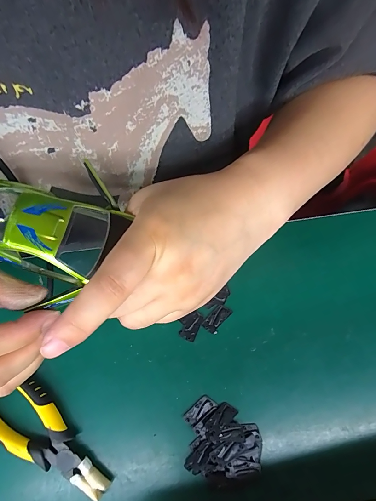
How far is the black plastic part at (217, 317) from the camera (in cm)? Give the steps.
Opposite edges: (226, 306), (206, 330)
Actual size ≈ 3.4 cm
Size in the image = √((226 − 206)² + (330 − 306)²) = 31 px
Focal length ≈ 290 px
Depth = focal length × actual size / size in the image = 290 × 3.4 / 31 = 31.8 cm
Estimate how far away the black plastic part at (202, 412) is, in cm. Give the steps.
Opposite edges: (186, 422), (212, 399)
Actual size ≈ 3.5 cm
Size in the image = √((212 − 186)² + (422 − 399)²) = 35 px
Depth = focal length × actual size / size in the image = 290 × 3.5 / 35 = 29.0 cm
